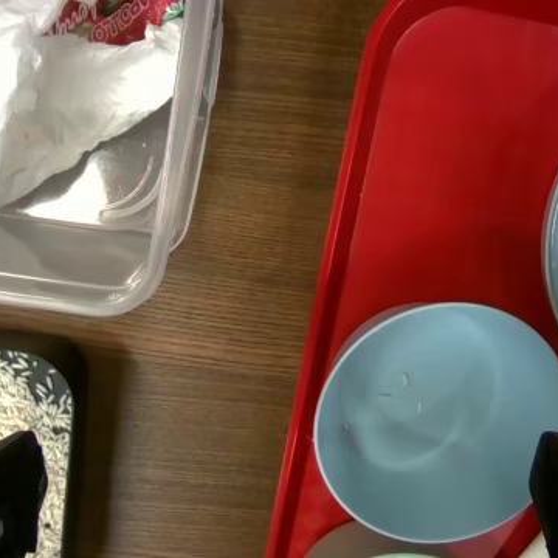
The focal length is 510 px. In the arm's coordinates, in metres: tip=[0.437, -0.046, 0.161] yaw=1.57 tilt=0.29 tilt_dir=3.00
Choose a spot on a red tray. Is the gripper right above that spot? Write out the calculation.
Red tray: at (485, 70)
Spot straight below the gripper: (277, 289)
Offset right in the picture ~ 0.099 m
Offset up in the picture ~ 0.109 m
Picture right, in the arm's axes = (cos(yaw), sin(yaw)) = (cos(1.57), sin(1.57)) = (0.001, 1.000)
Picture up, in the arm's axes = (-sin(yaw), cos(yaw)) = (-1.000, 0.001)
Move = offset right * picture right + offset up * picture up = 0.099 * (0.001, 1.000) + 0.109 * (-1.000, 0.001) = (-0.109, 0.099) m
Target = tip + move = (0.437, -0.046) + (-0.109, 0.099) = (0.328, 0.053) m
Distance to move = sqrt((-0.109)**2 + 0.099**2) = 0.147 m
Lined up (within 0.02 m)? 0.147 >= 0.02, so no
